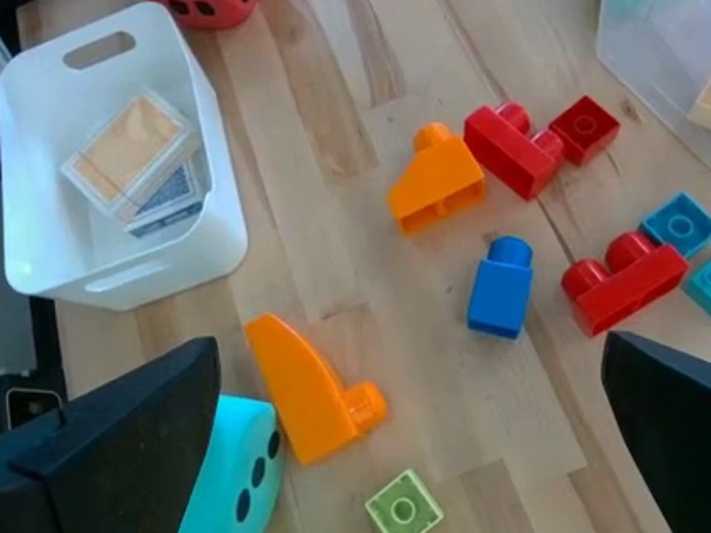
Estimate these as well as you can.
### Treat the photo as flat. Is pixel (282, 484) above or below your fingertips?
Below

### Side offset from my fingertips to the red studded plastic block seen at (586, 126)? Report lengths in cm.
12.8 centimetres right

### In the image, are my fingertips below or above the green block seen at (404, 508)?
Above

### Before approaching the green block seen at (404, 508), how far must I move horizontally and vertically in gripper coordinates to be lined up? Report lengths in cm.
0.6 centimetres right, then 17.6 centimetres down

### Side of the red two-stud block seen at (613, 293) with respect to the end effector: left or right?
Right

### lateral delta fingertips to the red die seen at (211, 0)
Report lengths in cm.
14.1 centimetres left

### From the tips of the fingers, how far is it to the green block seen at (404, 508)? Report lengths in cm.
22.8 centimetres

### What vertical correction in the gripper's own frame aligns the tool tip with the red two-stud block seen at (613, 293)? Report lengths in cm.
6.2 centimetres down

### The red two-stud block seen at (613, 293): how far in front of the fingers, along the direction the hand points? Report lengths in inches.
7.5 inches

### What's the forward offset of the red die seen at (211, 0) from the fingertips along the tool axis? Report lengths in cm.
38.4 centimetres

